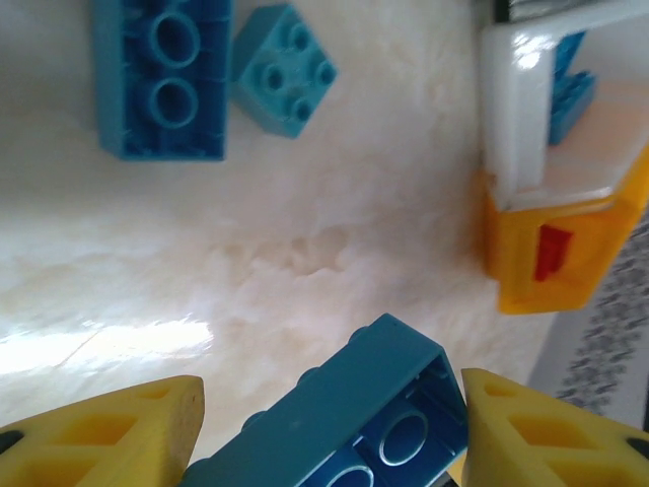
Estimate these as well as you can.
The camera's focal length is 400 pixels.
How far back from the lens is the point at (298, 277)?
0.201 m
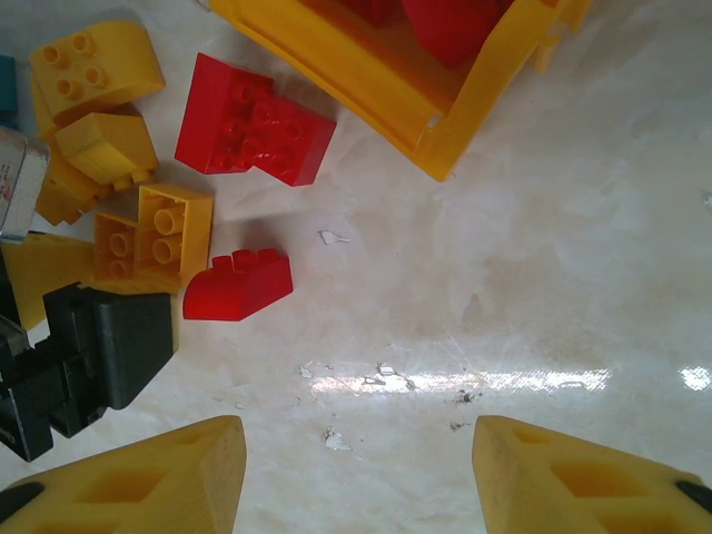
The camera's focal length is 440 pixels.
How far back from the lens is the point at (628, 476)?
0.066 m
